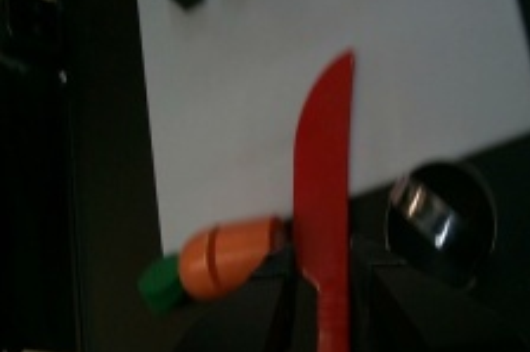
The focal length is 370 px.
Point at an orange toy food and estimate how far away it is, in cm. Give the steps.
Position in the image: (214, 263)
Opposite edges: (180, 279), (282, 228)
Size in pixels = √((282 - 180)² + (279 - 228)²) = 114 px
Physical size ≈ 7.6 cm
Distance = focal length × physical size / size in pixels = 370 × 7.6 / 114 = 24.7 cm
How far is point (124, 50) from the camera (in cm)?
31.2
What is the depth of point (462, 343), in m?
0.076
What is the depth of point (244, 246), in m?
0.231
